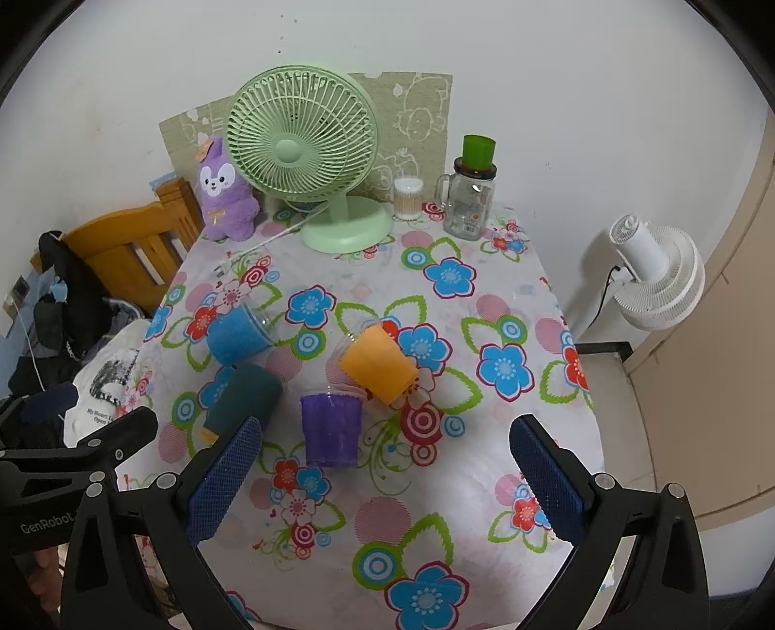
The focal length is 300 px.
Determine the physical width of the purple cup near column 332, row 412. 0.059 m
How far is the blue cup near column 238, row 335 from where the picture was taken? 0.347 m
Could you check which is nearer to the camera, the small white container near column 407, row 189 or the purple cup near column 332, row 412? the purple cup
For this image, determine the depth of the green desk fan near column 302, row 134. 0.292 m
